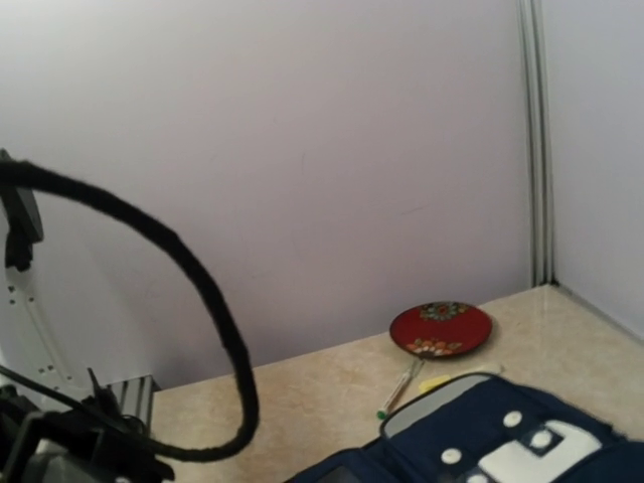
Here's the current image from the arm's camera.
Q1. Estimate the distance that separates the red flowered plate at (441,329) and the pen at (401,386). Reply in plain English.
A1. Just about 149 millimeters.

Q2. Need to know the nearer one: the red flowered plate at (441,329) or the pen at (401,386). Reply in plain English.
A2. The pen is the nearer one.

Q3. Check whether the distance from the camera to the point at (166,39) is below 310 millimeters. (yes/no)
A3. no

Q4. What's the distance from my viewpoint to the point at (414,315)? Reply in plain English.
A4. Maybe 840 millimeters.

Q5. What's the camera depth reading for the point at (550,429)? Reply in plain English.
A5. 351 millimeters.

Q6. depth of the point at (385,286)
Reply in plain English.
A6. That's 867 millimeters.

